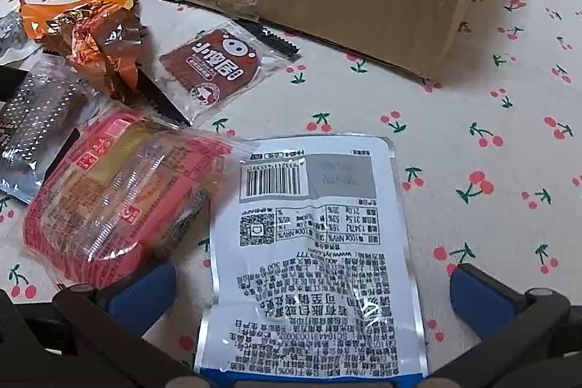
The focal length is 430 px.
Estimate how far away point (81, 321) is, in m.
0.069
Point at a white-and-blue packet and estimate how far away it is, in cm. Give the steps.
Position in the image: (312, 230)
Opposite edges: (210, 251), (408, 264)
Size in pixels = sqrt((408 - 210)**2 + (264 - 251)**2) = 198 px
Actual size ~ 7.3 cm
Depth = focal length * actual size / size in pixels = 430 * 7.3 / 198 = 15.9 cm
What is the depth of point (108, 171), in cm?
14.8
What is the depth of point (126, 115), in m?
0.168
